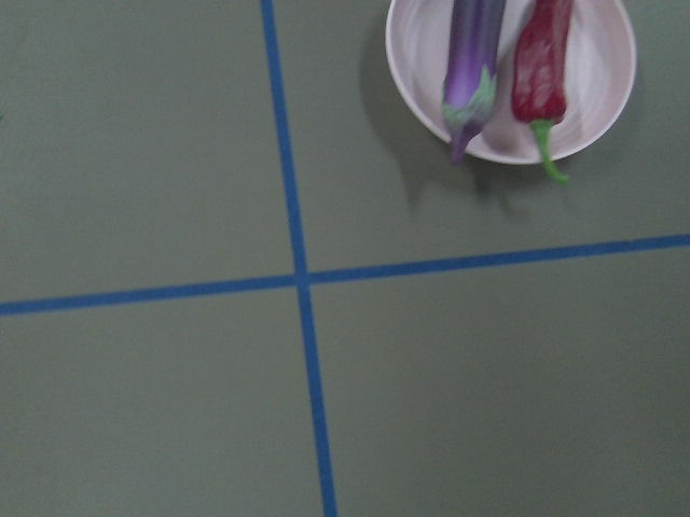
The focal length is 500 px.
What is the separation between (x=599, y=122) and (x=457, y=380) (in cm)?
23.0

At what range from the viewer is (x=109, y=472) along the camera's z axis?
0.37m

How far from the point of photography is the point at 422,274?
397mm

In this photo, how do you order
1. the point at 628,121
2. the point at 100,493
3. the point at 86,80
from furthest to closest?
the point at 628,121 → the point at 86,80 → the point at 100,493

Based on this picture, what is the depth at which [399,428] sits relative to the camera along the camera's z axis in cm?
38.5

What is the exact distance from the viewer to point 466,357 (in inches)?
15.47

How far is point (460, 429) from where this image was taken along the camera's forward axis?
38.8 cm

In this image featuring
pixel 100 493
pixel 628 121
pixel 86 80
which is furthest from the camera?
pixel 628 121

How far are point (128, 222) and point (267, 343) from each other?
0.466 ft

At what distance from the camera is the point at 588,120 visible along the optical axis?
0.39 m

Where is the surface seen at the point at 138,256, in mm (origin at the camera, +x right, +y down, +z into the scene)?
(-158, -3, 384)

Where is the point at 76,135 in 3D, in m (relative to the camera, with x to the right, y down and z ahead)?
(-0.210, -0.098, 0.389)

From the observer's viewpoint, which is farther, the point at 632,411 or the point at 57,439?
the point at 632,411

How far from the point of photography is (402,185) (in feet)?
1.32

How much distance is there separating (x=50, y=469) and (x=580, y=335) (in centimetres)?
41.8

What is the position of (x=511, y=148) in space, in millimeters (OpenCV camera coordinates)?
(131, -89, 393)

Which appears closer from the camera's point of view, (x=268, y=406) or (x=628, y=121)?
(x=268, y=406)

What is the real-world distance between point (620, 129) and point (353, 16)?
24.2cm

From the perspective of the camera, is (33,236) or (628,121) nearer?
(33,236)

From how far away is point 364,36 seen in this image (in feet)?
1.35

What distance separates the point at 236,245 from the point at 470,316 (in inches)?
7.56

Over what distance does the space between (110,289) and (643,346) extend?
42.2cm

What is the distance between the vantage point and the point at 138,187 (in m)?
0.39
